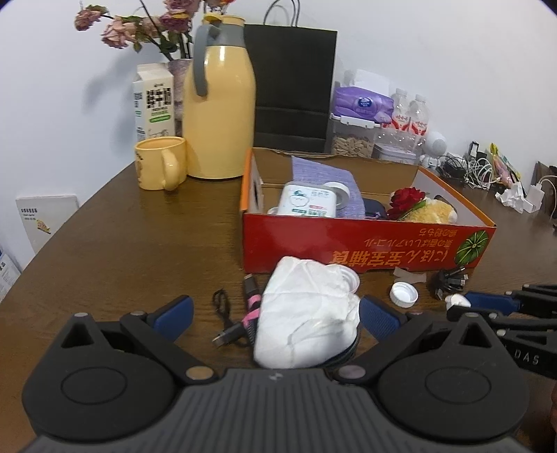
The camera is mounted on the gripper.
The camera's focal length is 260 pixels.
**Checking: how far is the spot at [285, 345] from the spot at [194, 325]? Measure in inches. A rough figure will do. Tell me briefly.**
They're about 3 in apart.

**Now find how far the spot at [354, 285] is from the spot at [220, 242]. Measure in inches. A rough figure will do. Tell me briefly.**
Somewhere around 6 in.

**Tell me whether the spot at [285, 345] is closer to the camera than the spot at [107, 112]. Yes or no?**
Yes

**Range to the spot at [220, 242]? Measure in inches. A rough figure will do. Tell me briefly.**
Roughly 12 in.

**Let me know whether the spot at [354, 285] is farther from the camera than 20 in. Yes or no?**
No

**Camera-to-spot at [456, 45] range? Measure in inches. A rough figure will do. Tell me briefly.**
I'd estimate 20 in.

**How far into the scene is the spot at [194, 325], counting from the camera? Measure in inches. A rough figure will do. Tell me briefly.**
Maybe 8 in.

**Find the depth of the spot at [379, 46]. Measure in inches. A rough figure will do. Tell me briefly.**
Looks like 21 in.

